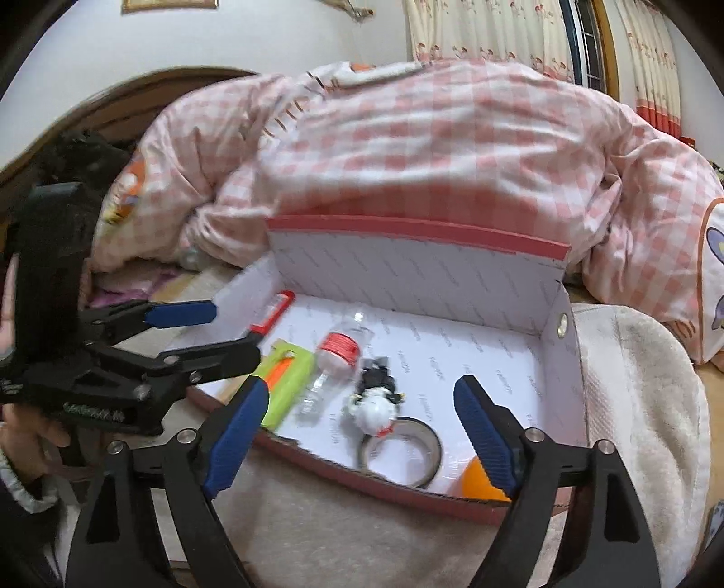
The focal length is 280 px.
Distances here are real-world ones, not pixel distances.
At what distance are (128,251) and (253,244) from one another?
0.265 metres

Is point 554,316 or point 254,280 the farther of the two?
point 254,280

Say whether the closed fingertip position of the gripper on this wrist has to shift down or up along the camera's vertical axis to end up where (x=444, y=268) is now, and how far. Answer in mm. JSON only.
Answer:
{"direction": "up", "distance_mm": 65}

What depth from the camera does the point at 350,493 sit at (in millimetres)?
135

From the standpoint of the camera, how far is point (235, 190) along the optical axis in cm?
34.0

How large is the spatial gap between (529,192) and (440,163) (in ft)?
0.253

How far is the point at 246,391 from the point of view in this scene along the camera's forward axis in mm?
96

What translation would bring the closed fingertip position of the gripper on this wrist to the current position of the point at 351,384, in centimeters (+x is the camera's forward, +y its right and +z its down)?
(7.1, -0.9, 2.3)

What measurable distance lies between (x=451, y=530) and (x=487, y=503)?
48 mm

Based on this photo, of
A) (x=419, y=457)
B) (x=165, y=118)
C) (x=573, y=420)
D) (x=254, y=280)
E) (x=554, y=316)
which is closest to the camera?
(x=573, y=420)

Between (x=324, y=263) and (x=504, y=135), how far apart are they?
0.675 feet

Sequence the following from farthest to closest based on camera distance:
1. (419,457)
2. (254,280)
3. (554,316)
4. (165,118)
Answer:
(165,118) → (254,280) → (554,316) → (419,457)

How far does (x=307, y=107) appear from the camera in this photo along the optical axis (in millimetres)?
281

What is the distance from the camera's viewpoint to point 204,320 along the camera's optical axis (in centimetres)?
19.8

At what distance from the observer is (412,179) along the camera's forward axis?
8.07 inches

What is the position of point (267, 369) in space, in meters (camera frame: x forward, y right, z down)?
(0.198, -0.073, 0.050)

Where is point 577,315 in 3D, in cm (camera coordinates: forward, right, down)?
(21.5, 21.3, 1.1)

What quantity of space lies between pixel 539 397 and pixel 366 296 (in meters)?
0.182

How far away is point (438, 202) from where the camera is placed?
209 mm

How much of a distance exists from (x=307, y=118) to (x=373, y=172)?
0.138 metres

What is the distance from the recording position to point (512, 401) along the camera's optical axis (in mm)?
169

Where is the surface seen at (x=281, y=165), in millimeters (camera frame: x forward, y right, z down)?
(263, -87, -148)

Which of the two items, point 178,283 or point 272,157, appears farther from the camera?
point 178,283

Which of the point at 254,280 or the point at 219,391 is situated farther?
the point at 254,280

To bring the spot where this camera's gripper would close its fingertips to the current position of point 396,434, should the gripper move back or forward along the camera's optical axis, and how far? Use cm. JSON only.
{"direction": "forward", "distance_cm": 3.5}

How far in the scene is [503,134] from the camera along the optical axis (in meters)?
0.181

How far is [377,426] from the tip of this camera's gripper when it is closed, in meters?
0.030
